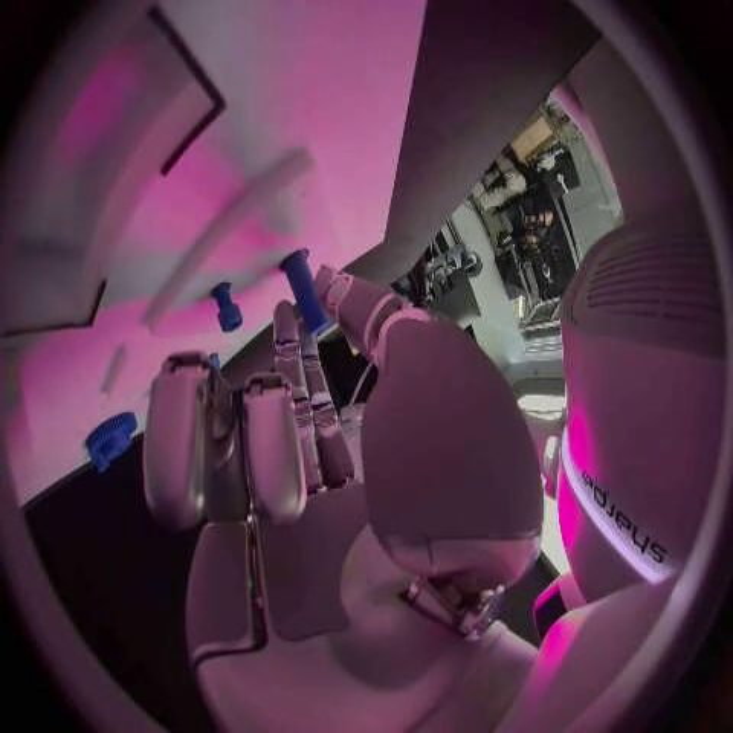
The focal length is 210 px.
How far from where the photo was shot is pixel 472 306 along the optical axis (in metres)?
1.394

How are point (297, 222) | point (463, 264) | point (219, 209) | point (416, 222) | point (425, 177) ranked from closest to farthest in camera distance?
point (219, 209)
point (297, 222)
point (425, 177)
point (416, 222)
point (463, 264)

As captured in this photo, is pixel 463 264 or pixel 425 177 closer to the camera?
pixel 425 177

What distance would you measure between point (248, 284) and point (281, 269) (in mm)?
24

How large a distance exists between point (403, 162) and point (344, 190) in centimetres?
4.6

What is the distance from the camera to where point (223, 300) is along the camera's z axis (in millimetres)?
94

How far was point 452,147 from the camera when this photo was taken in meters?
0.113

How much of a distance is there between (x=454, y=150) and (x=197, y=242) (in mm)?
176

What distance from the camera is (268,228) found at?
0.085 meters

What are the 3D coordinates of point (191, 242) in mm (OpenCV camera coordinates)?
(-70, -41, 61)

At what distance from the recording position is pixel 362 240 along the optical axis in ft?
0.618

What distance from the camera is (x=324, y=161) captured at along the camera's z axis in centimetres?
7.4

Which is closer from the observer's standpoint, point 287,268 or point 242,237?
point 242,237

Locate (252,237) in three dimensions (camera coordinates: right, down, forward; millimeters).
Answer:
(-52, -49, 83)

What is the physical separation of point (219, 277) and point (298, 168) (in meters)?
0.058

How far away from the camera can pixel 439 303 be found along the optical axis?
141.4cm

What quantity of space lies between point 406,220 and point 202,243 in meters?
0.209

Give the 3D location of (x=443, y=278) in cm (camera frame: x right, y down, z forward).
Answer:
(59.2, -50.9, 138.8)

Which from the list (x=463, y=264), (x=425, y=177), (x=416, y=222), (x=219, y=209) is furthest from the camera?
(x=463, y=264)

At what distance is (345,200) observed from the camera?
0.368ft

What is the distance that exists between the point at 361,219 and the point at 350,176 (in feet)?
0.177

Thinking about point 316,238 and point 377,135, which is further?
point 316,238

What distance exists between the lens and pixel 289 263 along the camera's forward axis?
0.119 metres
